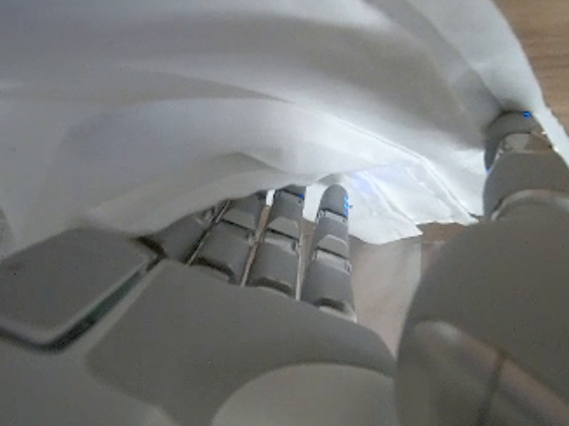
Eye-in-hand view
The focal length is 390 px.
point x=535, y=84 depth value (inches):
4.1
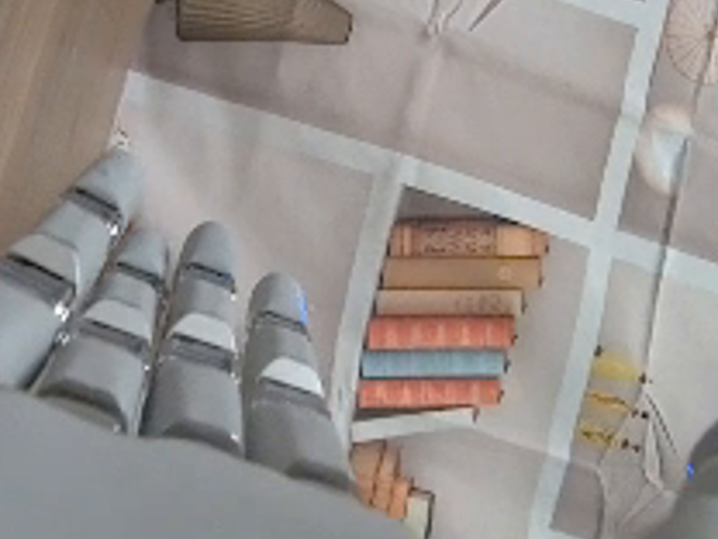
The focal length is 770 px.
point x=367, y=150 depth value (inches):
20.7
